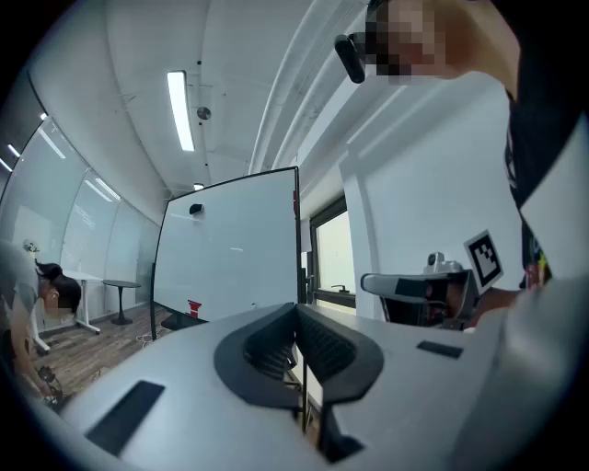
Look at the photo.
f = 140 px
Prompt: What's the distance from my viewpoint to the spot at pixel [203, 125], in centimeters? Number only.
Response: 170.5

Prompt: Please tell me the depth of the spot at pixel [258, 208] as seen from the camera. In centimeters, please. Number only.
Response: 75.6

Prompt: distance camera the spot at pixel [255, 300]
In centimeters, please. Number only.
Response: 62.7

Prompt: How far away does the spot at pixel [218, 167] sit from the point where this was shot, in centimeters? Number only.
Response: 268.2

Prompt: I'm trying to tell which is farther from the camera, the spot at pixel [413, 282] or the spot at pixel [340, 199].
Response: spot at pixel [340, 199]

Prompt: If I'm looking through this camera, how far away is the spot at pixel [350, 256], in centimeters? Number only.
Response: 112.2

